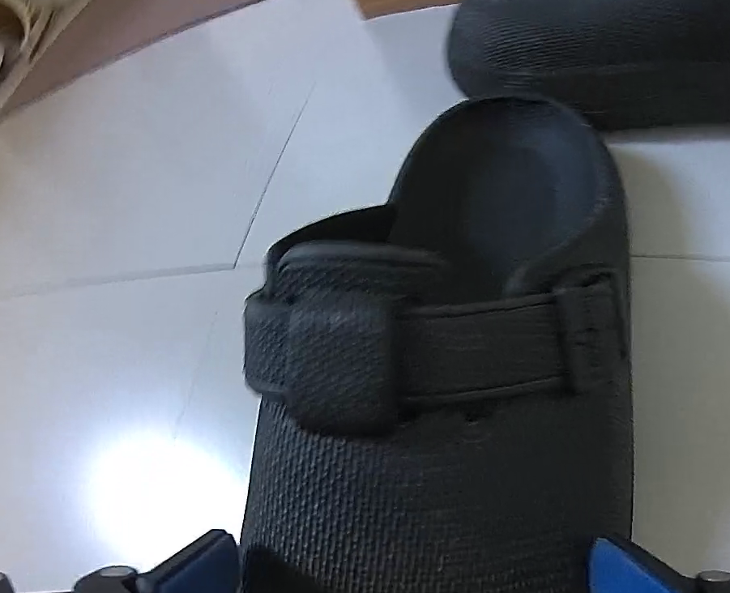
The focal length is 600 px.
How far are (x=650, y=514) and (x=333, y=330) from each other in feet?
0.428

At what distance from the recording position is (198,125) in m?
0.438

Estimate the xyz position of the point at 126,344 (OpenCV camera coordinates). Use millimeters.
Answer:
(-141, 24, 338)

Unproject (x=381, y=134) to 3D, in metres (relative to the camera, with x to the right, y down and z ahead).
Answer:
(0.008, -0.094, 0.341)

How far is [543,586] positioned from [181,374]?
0.759 ft

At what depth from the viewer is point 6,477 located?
13.06 inches

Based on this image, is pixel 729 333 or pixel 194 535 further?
pixel 194 535

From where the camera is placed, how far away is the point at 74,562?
0.268m

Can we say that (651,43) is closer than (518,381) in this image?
No

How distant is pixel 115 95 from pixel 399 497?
0.568 metres

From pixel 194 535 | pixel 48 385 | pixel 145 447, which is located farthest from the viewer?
pixel 48 385

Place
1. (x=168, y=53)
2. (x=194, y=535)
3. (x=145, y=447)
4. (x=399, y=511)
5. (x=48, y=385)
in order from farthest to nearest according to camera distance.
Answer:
(x=168, y=53) > (x=48, y=385) > (x=145, y=447) > (x=194, y=535) > (x=399, y=511)

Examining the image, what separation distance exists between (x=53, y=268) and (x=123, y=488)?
0.229 meters

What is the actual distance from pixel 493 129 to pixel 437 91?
130 millimetres

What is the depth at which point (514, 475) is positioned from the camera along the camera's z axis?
0.407 ft

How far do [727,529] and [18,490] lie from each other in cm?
37.7

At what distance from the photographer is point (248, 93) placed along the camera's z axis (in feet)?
1.420

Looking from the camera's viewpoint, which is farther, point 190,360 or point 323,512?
point 190,360

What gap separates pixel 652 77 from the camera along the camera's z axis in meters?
0.234

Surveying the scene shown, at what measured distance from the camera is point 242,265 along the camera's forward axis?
0.328m

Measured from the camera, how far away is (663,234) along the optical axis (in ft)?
0.772

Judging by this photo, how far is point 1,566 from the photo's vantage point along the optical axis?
29.3cm

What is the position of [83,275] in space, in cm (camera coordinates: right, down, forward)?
(-20.1, -2.1, 40.1)
